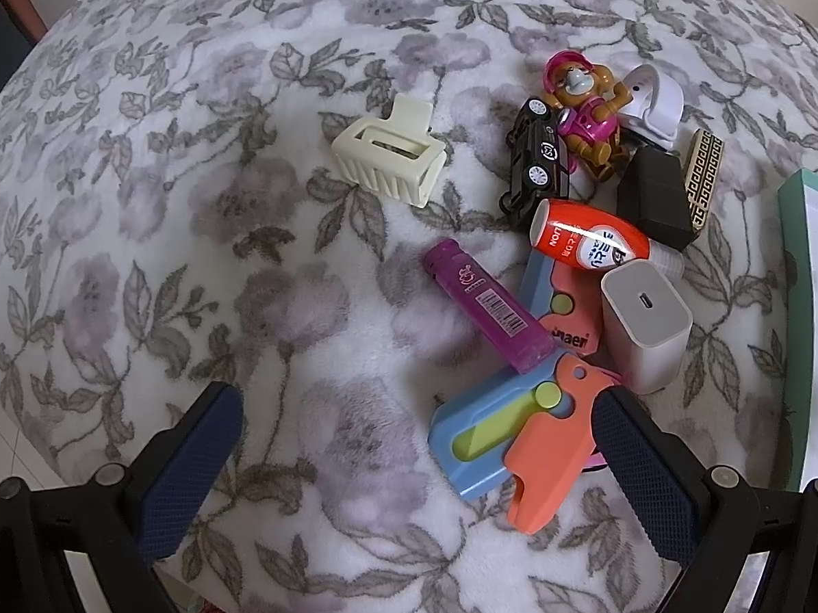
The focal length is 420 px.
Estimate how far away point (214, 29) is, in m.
0.306
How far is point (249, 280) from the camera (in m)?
0.212
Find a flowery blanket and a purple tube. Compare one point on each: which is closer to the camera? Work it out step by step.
Flowery blanket: pixel (145, 226), depth ~ 23.2 cm
Purple tube: pixel (521, 341), depth ~ 15.5 cm
Comparison: 15.5 < 23.2
Closer to the camera: purple tube
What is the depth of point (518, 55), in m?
0.261
